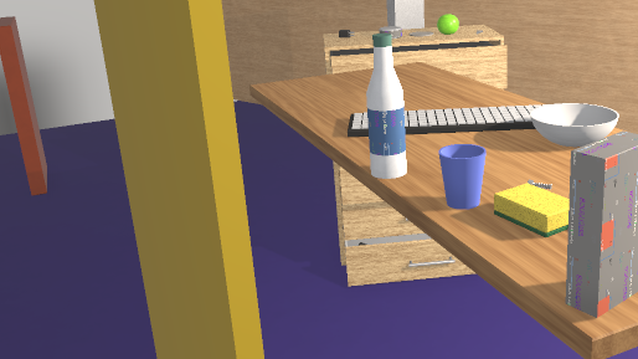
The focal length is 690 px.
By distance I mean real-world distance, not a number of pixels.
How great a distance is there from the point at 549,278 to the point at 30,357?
6.557ft

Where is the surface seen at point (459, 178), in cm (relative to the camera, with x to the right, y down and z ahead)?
(19.8, -0.1, 96.7)

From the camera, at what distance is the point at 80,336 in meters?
2.431

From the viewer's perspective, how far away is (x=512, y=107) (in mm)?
1420

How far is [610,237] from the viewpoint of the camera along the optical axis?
675mm

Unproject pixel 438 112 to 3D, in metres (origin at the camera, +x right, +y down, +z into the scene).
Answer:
(0.249, -0.140, 1.426)

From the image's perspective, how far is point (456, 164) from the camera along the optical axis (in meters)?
0.959

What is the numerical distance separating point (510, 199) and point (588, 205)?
261 millimetres

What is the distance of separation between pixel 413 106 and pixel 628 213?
0.898 metres

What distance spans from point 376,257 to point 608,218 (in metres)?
1.847

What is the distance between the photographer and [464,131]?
133.6cm

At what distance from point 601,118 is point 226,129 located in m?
0.982

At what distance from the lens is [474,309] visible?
91.40 inches

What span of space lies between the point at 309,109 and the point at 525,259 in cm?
84.5

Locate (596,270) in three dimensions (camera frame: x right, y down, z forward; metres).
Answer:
(0.281, 0.093, 0.681)

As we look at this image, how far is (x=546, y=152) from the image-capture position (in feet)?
3.906

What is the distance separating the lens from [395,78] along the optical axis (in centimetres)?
109.1

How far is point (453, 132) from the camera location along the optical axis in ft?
4.398
